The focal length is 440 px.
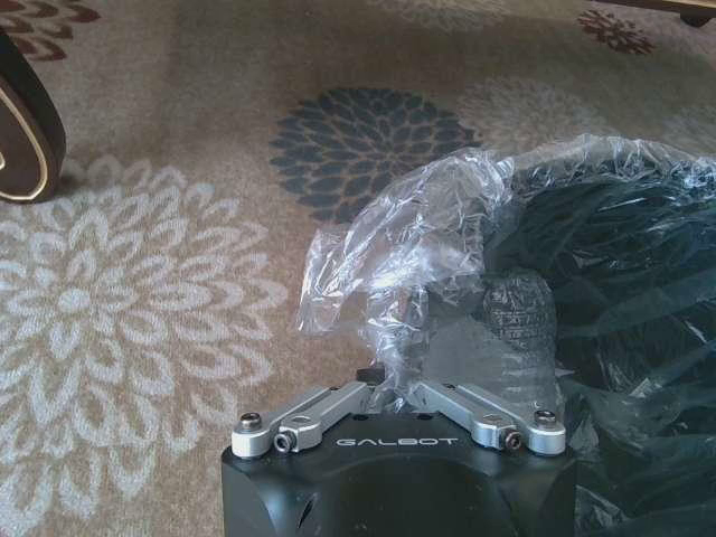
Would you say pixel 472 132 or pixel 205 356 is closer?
pixel 205 356

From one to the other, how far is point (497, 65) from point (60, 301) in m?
0.905

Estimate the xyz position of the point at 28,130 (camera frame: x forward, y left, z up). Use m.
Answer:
(0.457, 0.347, 0.151)

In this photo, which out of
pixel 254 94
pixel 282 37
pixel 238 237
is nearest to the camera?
pixel 238 237

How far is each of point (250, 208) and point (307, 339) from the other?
206 millimetres

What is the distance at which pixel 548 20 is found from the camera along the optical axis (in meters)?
1.108

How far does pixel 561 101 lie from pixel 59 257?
92.1 centimetres

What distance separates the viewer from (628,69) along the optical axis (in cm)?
103.9

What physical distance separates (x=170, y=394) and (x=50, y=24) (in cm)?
69.3

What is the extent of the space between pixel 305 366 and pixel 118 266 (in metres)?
0.250

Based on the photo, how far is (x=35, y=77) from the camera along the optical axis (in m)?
0.458

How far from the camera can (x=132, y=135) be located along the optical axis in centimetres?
62.7

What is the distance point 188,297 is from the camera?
19.94 inches

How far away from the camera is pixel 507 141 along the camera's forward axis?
0.790 metres

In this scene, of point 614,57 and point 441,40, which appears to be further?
point 614,57

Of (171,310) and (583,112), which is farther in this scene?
(583,112)

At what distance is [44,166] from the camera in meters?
0.496

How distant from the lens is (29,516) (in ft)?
1.209

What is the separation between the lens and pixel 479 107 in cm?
83.3

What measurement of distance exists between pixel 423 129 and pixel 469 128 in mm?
92

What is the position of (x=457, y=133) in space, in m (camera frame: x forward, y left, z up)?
(0.775, -0.170, 0.248)

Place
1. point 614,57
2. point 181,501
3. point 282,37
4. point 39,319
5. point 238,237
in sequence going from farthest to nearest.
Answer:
point 614,57 > point 282,37 > point 238,237 > point 39,319 > point 181,501

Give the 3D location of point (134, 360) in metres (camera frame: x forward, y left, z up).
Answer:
(0.455, 0.234, -0.090)
